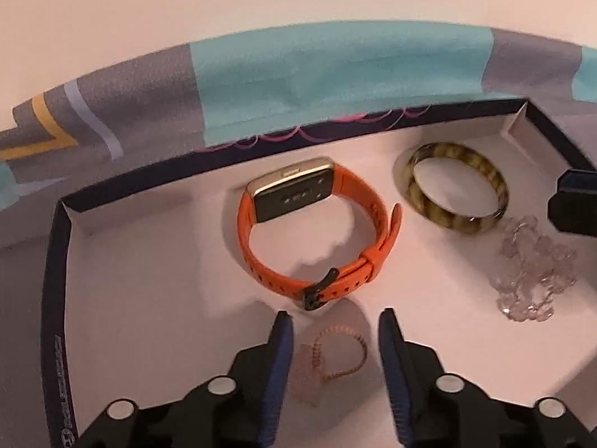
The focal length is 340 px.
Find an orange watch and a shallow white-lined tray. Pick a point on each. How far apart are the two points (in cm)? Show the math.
Orange watch: pixel (298, 185), depth ≈ 15.4 cm
Shallow white-lined tray: pixel (165, 302), depth ≈ 13.4 cm
Offset in the image plane ≈ 7.7 cm
Depth offset = 15.4 - 13.4 = 2.0 cm
Total distance = √(offset in the image plane² + depth offset²) = √(7.7² + 2.0²) = 8.0 cm
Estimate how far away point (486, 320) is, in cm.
14.1
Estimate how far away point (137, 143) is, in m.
0.213
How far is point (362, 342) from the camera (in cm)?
13.3
